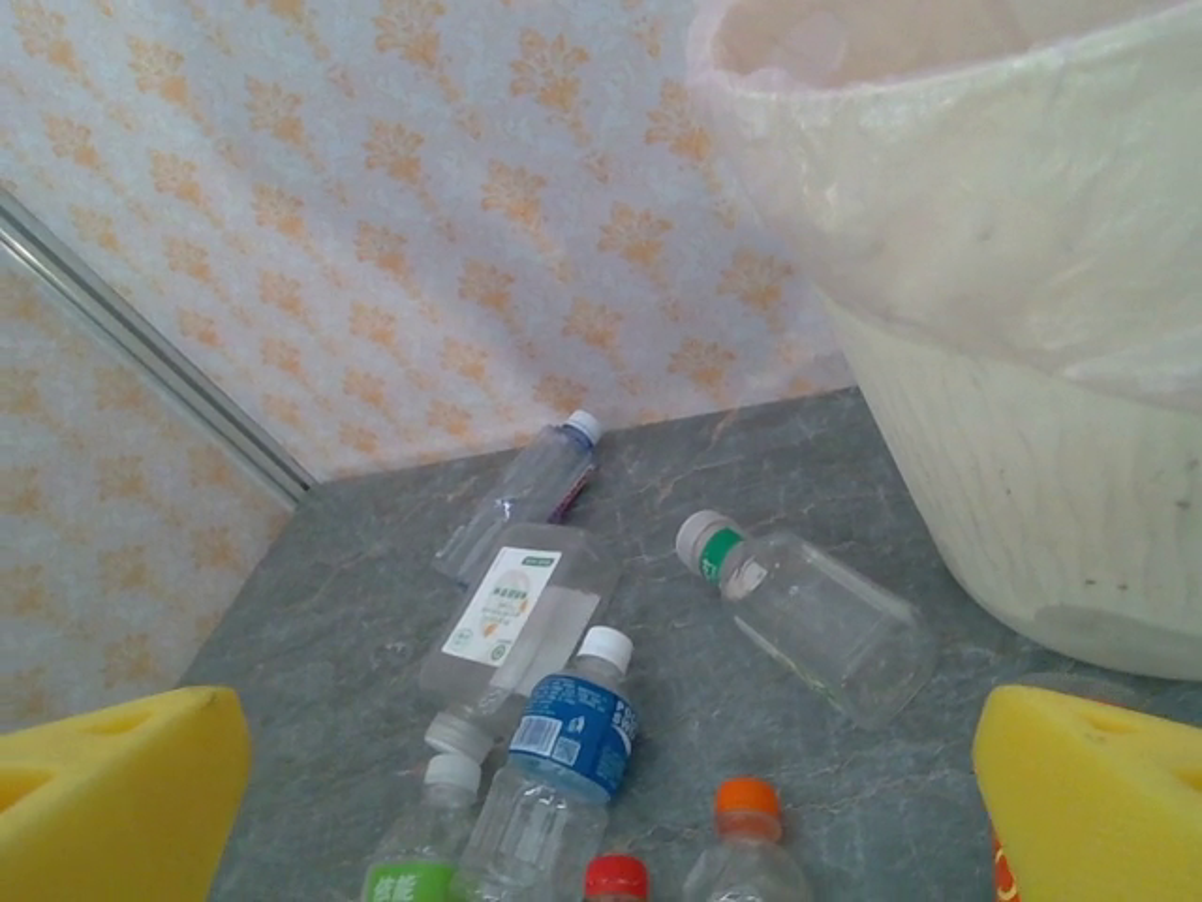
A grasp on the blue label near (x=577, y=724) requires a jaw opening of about sixty millimetres.
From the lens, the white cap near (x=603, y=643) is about four hundred thirty-six millimetres away.
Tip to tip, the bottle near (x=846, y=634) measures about one hundred sixty-two millimetres.
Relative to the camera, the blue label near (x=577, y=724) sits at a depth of three hundred eighty-nine millimetres.
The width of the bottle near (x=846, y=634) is fifty-eight millimetres.
